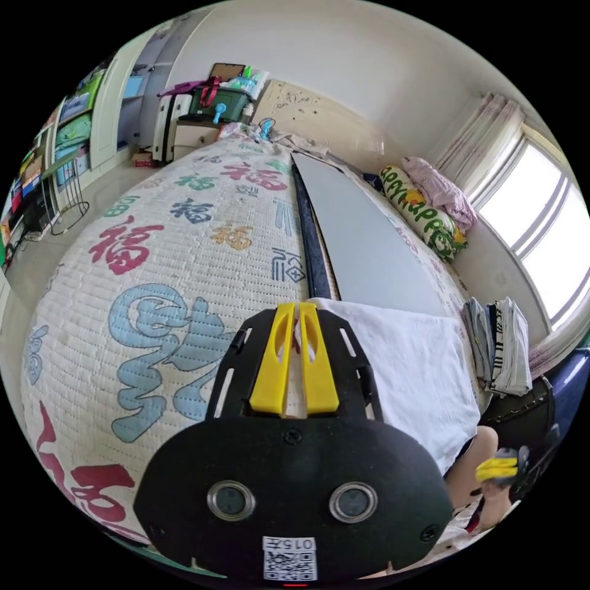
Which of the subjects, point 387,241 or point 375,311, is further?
point 387,241

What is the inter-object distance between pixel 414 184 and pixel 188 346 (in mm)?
2516

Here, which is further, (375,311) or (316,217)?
(316,217)

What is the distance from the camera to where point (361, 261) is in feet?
1.570

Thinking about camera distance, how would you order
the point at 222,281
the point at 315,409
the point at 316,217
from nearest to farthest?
the point at 315,409 → the point at 222,281 → the point at 316,217

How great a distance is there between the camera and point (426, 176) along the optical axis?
128.1cm

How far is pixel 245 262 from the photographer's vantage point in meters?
0.326

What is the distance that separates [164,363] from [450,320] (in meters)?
0.848

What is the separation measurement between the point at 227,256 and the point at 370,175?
2.632 meters

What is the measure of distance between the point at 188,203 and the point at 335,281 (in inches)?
16.97

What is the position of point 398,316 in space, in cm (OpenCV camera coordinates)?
(23.6, 3.8, 36.2)

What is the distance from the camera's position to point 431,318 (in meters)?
0.445

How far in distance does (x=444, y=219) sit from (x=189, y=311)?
205.2cm

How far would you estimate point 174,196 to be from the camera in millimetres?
353

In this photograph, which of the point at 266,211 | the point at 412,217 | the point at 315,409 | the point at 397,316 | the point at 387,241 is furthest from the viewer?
the point at 412,217

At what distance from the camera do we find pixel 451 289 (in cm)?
99.9

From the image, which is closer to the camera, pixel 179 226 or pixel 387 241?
pixel 179 226

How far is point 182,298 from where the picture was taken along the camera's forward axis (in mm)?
240

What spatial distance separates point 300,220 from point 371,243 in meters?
0.287

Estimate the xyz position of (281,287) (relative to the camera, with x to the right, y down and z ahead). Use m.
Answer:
(-0.032, -0.026, 0.331)

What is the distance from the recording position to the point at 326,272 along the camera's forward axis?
39.4 centimetres

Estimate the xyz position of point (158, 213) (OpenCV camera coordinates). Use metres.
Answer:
(-0.334, -0.209, 0.302)

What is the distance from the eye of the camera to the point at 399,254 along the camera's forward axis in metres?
0.668
